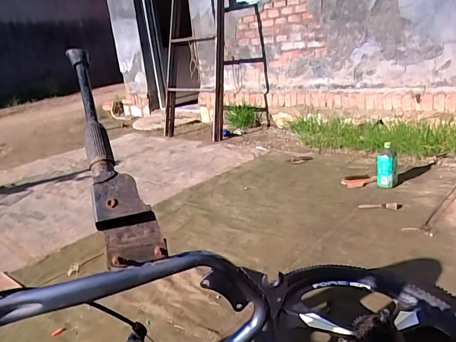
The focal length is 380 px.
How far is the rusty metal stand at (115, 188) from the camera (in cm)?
39.7
